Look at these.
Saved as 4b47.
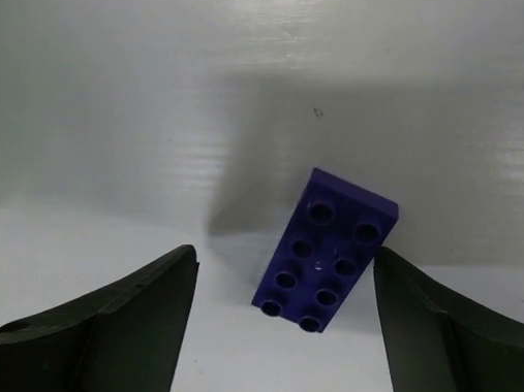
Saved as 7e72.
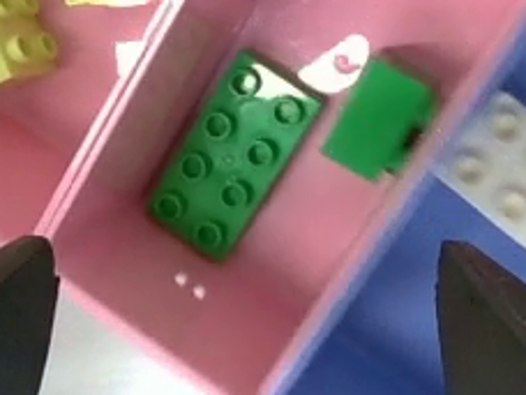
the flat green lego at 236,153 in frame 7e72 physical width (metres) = 0.031
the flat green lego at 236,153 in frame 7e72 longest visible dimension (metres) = 0.064
